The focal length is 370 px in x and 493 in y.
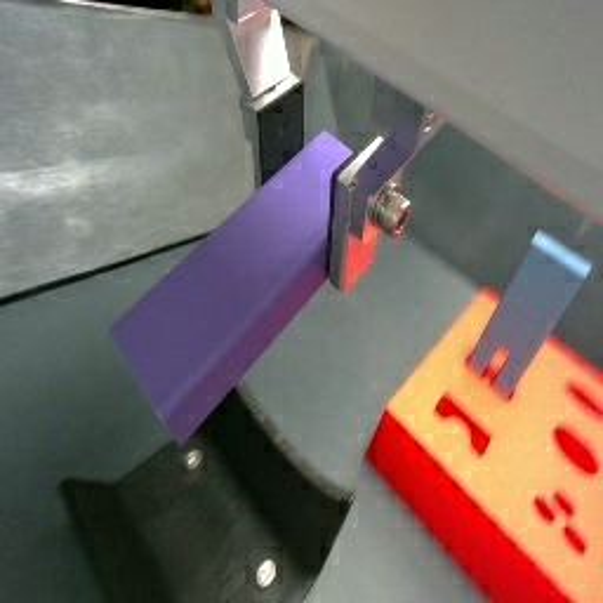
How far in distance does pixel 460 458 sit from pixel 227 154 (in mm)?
374

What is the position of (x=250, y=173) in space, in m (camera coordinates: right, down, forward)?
(-0.060, -0.131, 0.499)

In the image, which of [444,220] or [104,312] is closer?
[104,312]

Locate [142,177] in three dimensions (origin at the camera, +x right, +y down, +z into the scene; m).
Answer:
(-0.165, -0.100, 0.396)

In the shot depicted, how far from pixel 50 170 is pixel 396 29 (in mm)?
374

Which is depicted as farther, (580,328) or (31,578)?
(580,328)

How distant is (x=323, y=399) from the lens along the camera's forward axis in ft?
1.100

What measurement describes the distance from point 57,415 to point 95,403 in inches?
0.96

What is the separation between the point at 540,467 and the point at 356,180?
269 millimetres

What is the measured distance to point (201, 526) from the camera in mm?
233

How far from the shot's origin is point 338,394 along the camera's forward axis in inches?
13.49

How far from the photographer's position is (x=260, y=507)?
24.9cm

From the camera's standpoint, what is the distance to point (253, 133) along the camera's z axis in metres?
0.134

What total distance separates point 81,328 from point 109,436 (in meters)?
0.092

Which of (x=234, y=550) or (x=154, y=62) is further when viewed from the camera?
(x=154, y=62)

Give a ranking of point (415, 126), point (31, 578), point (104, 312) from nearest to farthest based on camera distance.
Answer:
point (415, 126)
point (31, 578)
point (104, 312)

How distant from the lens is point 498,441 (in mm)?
283

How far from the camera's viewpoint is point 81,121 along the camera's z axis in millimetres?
363

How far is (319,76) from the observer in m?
0.630

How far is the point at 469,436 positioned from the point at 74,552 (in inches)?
11.21

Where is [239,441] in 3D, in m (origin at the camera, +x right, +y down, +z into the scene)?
(-0.039, 0.073, 0.255)

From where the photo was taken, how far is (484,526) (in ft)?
0.803

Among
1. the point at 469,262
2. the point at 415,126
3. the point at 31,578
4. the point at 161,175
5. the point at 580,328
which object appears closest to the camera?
the point at 415,126
